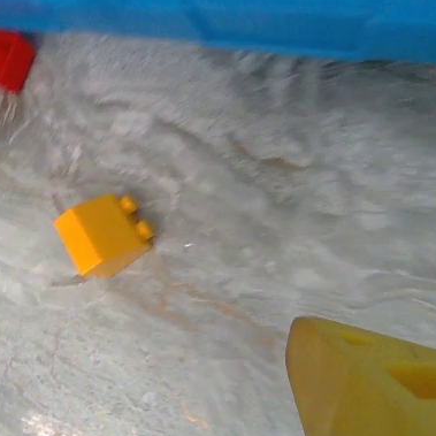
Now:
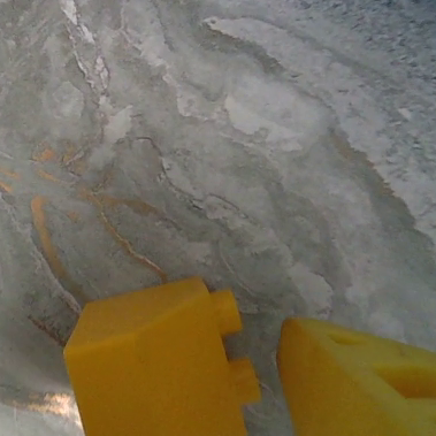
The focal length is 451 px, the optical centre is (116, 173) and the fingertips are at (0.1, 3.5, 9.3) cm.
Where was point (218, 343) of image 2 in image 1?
[120, 214]
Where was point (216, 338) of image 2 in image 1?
[119, 212]
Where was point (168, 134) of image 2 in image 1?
[95, 148]
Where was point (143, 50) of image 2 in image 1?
[77, 122]
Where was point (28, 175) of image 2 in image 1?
[48, 187]
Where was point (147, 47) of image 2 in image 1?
[78, 120]
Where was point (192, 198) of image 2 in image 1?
[111, 169]
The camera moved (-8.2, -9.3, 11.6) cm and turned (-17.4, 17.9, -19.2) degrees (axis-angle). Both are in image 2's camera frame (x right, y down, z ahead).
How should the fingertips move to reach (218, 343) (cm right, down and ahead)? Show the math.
In image 1: (120, 214)
Lens distortion: small
Corrected for the turn = (120, 214) rotated by (17.4, -17.9, 19.2) degrees = (-16, 49)
Disparity in y = 49 - 343 = -294 px
Pixels from centre = 49 - 173 = -124 px
Depth = (focal length * move down - pixels from centre * move ahead) / disparity = (451 * (-9.3) - (-124) * 11.6) / (-294) = (-4194.3 - (-1438.4)) / (-294) = -2755.9 / (-294) = 9.4 cm
Right of the camera = (x - centre x) * depth / focal length = (218 - 116) * 9.4 / 451 = 2.1 cm
Down from the camera = (y - centre y) * depth / focal length = (343 - 173) * 9.4 / 451 = 3.5 cm
From the fingertips = (right, down, depth) - fingertips = (2.1, 3.5, 9.4) - (0.1, 3.5, 9.3) = (2.0, 0.0, 0.1) cm
Between the fingers? maybe
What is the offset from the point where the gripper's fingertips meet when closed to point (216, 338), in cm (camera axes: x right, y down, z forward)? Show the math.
In image 1: (119, 212)
Lens distortion: small
Corrected for the turn = (119, 212) rotated by (17.4, -17.9, 19.2) degrees = (-16, 47)
Disparity in y = 47 - 338 = -291 px
Pixels from centre = 47 - 173 = -126 px
Depth = (focal length * move down - pixels from centre * move ahead) / disparity = (451 * (-9.3) - (-126) * 11.6) / (-291) = (-4194.3 - (-1461.6)) / (-291) = -2732.7 / (-291) = 9.4 cm
Right of the camera = (x - centre x) * depth / focal length = (216 - 116) * 9.4 / 451 = 2.1 cm
Down from the camera = (y - centre y) * depth / focal length = (338 - 173) * 9.4 / 451 = 3.4 cm
From the fingertips = (right, down, depth) - fingertips = (2.1, 3.4, 9.4) - (0.1, 3.5, 9.3) = (2.0, -0.1, 0.1) cm
Between the fingers? yes
